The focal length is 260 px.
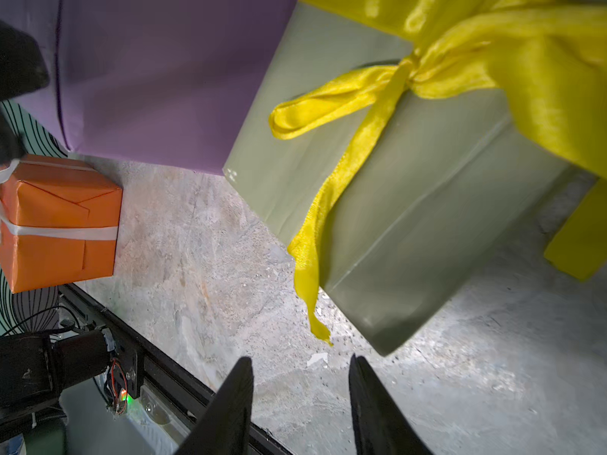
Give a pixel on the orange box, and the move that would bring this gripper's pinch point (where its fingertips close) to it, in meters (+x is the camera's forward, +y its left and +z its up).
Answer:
(58, 220), offset (0.221, 0.314, 0.058)

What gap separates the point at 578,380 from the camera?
0.123 meters

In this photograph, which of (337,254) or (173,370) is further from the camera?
(173,370)

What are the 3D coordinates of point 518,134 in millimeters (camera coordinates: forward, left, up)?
(82, -67, 27)

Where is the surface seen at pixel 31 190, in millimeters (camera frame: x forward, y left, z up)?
(291, 323, 41)

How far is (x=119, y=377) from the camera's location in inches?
14.06

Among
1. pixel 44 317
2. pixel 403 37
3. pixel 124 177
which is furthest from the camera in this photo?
pixel 44 317

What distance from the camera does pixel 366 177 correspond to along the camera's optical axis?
4.39 inches

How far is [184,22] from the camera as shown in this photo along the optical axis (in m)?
0.135

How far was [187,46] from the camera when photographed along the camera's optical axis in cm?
14.0

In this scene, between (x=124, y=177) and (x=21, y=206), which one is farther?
(x=124, y=177)

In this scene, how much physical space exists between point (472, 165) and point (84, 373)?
1.603ft

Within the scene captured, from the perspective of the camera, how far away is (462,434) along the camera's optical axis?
14.8cm

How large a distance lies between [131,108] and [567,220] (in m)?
0.222

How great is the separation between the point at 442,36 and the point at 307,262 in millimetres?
98

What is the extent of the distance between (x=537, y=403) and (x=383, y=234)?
0.376ft

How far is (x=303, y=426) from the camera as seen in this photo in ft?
0.666

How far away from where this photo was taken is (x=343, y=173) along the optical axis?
0.114m
